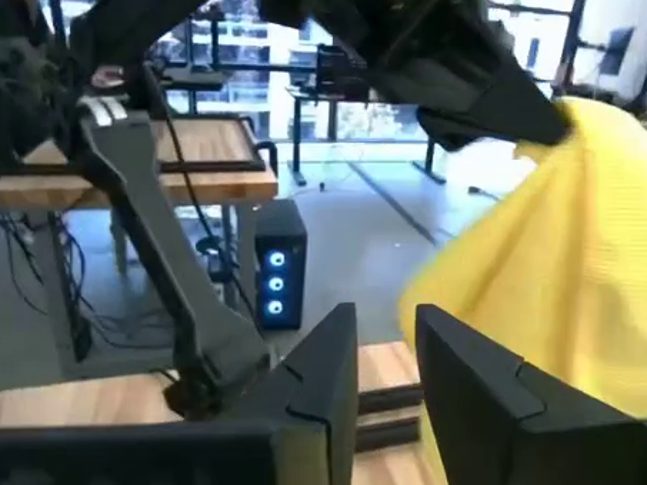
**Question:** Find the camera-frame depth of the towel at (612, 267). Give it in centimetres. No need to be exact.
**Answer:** Around 15 cm.

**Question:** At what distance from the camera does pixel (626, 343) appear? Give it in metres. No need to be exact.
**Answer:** Around 0.15 m.

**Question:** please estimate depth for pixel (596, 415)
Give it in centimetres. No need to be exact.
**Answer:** Around 6 cm.

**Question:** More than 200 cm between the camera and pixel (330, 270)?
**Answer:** Yes.

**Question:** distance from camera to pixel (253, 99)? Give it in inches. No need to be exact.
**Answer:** Around 173 in.

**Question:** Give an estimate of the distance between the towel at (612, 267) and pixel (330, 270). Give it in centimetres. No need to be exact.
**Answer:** Around 260 cm.

